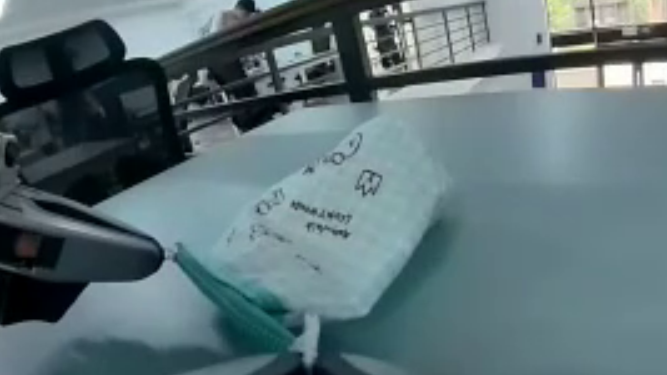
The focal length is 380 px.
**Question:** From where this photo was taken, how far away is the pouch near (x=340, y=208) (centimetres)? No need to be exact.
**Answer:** 22 centimetres.

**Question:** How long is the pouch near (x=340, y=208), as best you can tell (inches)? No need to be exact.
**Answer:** About 6 inches.

